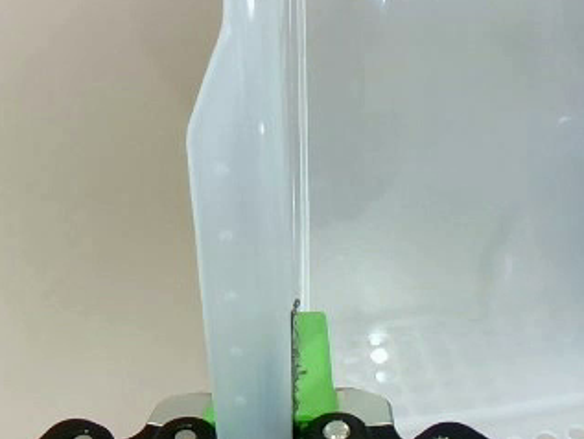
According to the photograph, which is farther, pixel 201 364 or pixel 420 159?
pixel 201 364

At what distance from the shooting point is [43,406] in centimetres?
31.1

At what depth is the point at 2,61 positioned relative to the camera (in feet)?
0.752

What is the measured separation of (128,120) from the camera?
23.2 cm

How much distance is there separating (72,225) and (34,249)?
0.98 inches

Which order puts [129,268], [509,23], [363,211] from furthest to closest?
[129,268]
[363,211]
[509,23]

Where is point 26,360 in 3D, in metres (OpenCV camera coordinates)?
(-0.126, 0.069, 0.298)

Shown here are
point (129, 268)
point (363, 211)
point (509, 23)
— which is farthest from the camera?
point (129, 268)

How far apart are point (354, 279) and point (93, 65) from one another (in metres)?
0.120

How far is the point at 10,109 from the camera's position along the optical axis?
0.781 ft

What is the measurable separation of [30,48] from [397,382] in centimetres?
18.9

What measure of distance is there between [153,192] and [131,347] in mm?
78

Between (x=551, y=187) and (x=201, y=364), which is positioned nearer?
(x=551, y=187)

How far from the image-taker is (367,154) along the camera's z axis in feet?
0.697

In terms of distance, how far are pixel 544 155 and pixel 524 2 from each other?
51 millimetres

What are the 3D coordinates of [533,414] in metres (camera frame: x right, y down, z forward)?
(0.099, 0.080, 0.254)

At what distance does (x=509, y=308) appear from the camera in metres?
0.237

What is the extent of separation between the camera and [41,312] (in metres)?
0.282

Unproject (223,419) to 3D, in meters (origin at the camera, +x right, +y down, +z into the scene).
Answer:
(-0.011, 0.034, 0.109)

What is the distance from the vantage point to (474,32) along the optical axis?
192mm

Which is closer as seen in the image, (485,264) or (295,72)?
(295,72)

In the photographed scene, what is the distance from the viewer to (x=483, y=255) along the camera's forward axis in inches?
8.97

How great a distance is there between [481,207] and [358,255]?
45 millimetres
